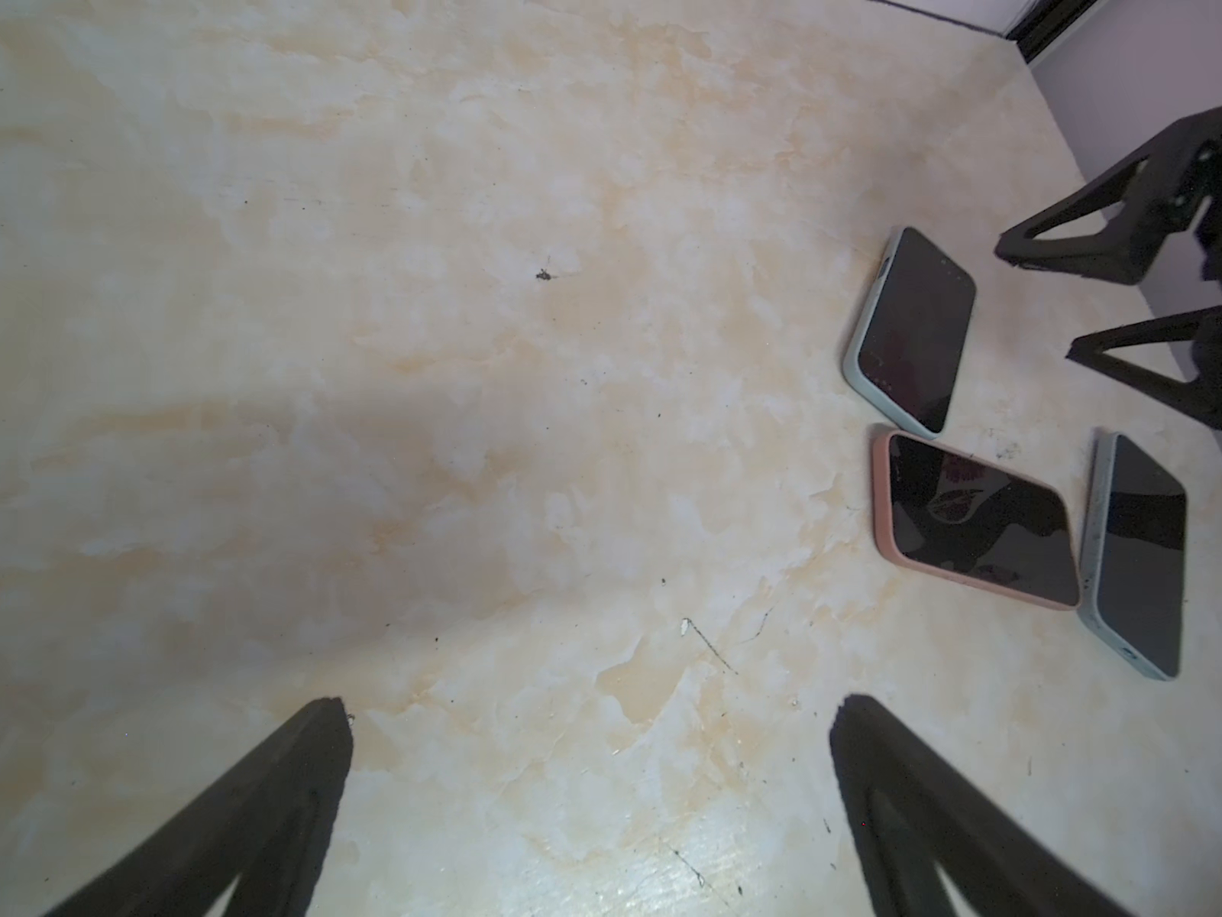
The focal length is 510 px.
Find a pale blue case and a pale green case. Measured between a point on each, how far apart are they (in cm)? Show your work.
Pale blue case: at (1139, 556), depth ≈ 34.0 cm
Pale green case: at (914, 333), depth ≈ 33.8 cm
Gap in the image plane ≈ 20.6 cm
Depth gap = 34.0 − 33.8 = 0.2 cm
Total distance = √(gap in the image plane² + depth gap²) = √(20.6² + 0.2²) = 20.6 cm
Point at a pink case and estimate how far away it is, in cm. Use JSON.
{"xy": [977, 520], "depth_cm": 30.4}
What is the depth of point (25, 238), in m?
0.203
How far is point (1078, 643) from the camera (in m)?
0.313
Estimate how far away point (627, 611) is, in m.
0.232
